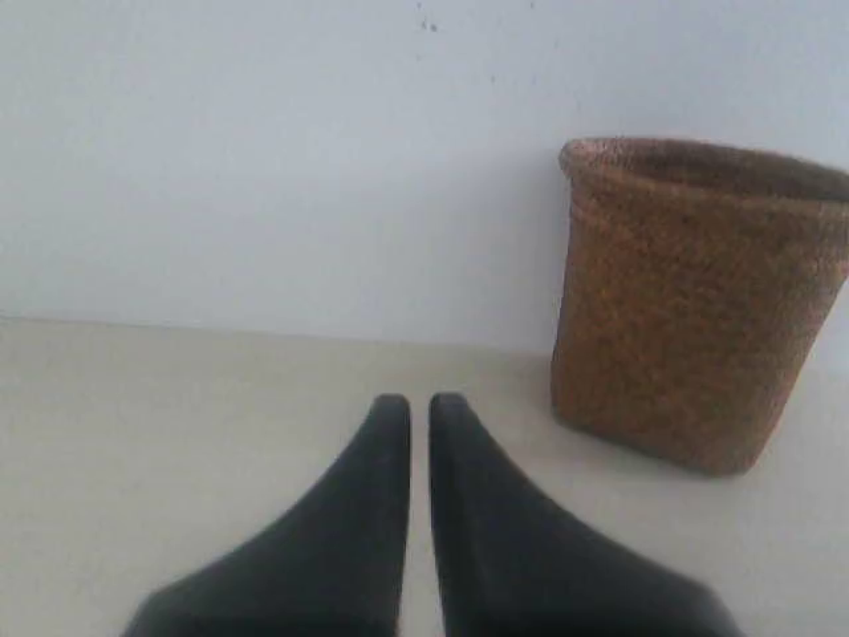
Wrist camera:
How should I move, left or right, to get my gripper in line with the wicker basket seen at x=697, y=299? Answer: Right.
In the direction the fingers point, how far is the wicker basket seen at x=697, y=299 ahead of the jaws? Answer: 343 mm.
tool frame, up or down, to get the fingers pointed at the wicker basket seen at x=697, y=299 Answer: Down.
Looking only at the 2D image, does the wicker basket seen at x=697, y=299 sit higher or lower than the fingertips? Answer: Higher.
